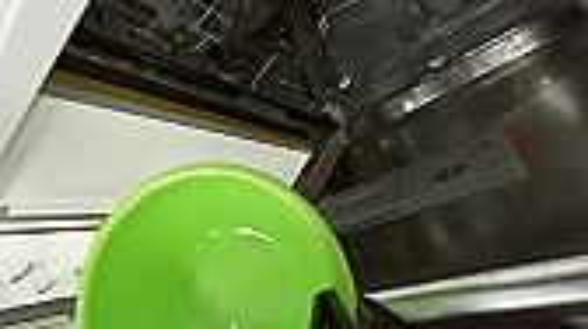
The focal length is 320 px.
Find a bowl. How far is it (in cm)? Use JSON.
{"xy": [218, 253], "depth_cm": 17.7}
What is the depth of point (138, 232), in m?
0.155
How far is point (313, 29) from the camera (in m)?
0.803
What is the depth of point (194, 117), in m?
0.514
